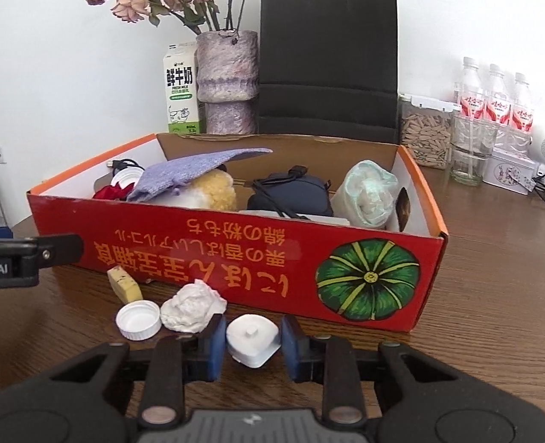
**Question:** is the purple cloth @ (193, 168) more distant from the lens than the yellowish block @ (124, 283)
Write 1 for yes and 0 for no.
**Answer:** 1

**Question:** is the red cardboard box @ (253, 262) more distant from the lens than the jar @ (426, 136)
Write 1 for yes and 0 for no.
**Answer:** 0

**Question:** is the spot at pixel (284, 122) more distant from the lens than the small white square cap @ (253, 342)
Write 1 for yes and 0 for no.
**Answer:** 1

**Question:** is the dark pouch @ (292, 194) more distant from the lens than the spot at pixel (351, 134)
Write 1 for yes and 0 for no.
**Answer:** 0

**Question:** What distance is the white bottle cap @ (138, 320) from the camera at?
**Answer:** 18.1 centimeters

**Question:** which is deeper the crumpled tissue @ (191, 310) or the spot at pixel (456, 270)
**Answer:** the spot at pixel (456, 270)

